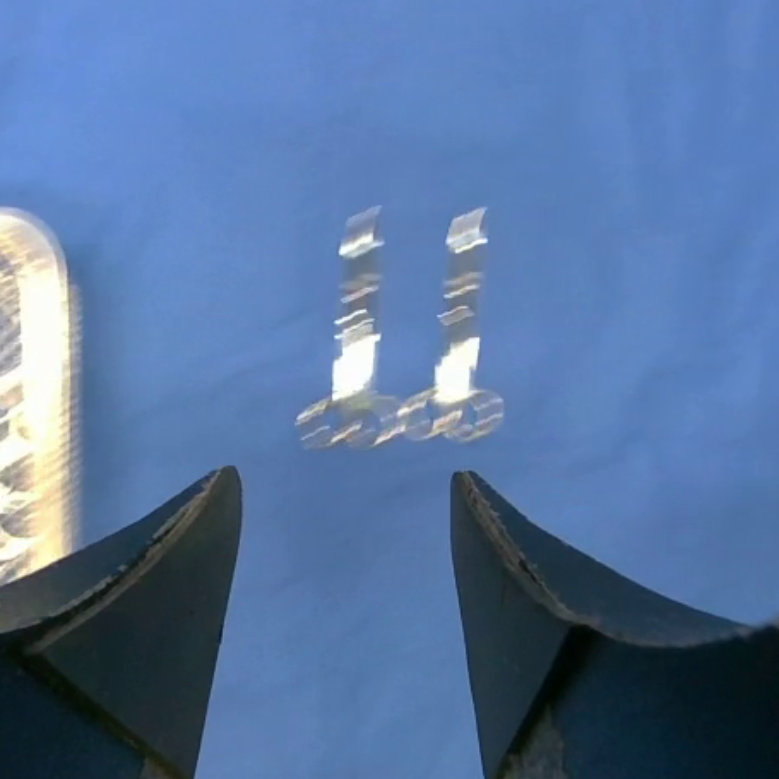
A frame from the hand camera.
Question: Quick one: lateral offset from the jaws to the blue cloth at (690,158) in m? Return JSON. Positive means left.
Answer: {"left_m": -0.208}

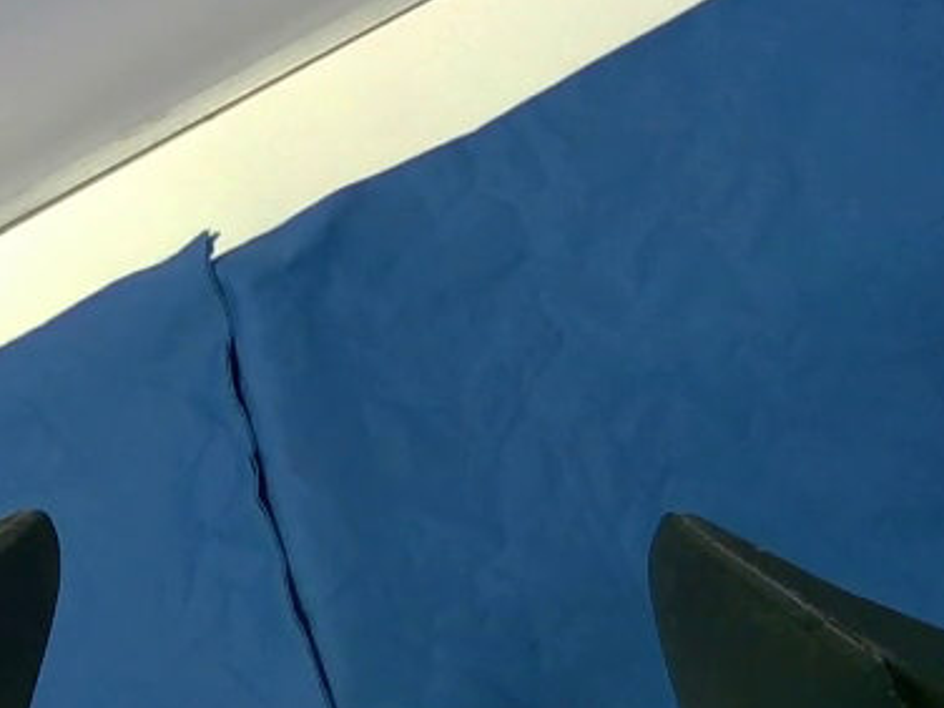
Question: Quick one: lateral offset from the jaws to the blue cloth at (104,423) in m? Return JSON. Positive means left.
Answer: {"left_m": 0.130}

